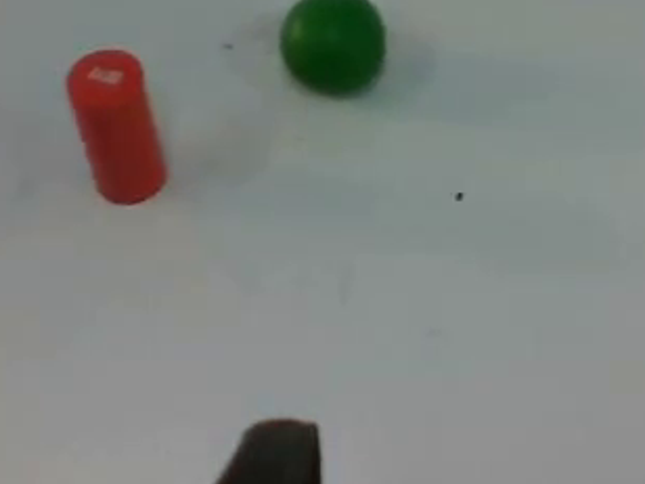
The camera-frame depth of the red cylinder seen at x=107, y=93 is 463 mm.
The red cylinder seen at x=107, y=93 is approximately 26 mm in width.
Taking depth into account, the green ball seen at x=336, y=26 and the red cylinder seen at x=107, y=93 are 101 mm apart.
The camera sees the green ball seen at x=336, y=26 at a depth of 514 mm.
